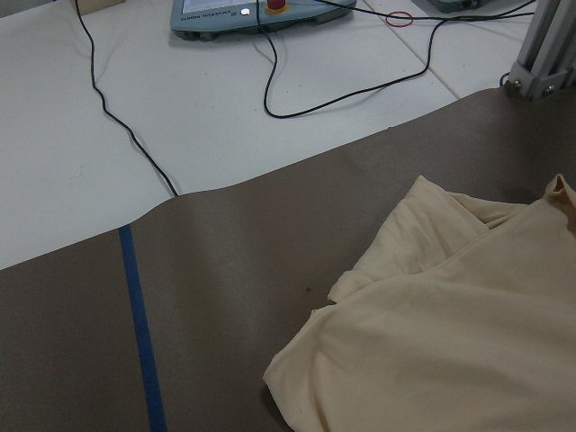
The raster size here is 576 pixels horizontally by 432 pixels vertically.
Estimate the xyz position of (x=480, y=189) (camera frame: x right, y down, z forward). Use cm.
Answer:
(15.2, -2.3, 33.3)

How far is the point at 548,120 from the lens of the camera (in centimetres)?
35.9

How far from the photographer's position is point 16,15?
2.615 feet

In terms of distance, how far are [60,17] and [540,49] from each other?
0.797 metres

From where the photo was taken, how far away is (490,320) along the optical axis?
0.893 feet

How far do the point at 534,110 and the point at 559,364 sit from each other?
22.2cm

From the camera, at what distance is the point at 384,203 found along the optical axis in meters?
0.335

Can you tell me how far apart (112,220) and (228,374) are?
29.2cm

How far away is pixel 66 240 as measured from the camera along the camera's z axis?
1.579 feet

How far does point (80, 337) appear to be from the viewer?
0.984 feet

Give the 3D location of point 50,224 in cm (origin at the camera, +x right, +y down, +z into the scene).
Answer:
(-28.3, 0.7, 49.8)

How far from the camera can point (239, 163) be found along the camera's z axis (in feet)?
1.699

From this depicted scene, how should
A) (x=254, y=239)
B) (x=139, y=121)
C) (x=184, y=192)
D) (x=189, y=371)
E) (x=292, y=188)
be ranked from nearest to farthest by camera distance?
(x=189, y=371)
(x=254, y=239)
(x=292, y=188)
(x=184, y=192)
(x=139, y=121)

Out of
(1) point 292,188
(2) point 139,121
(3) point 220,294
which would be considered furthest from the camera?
(2) point 139,121

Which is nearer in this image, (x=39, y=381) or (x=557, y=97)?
(x=39, y=381)

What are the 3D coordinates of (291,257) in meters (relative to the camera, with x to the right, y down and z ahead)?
(0.002, 0.030, 0.316)

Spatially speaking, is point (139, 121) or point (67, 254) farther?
point (139, 121)

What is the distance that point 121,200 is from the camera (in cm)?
50.6

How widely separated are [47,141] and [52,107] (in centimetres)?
7.3

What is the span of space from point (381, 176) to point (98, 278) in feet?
0.789

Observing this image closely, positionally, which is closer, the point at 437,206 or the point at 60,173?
the point at 437,206

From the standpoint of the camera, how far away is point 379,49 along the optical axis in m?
0.610

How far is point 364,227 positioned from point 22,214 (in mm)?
427
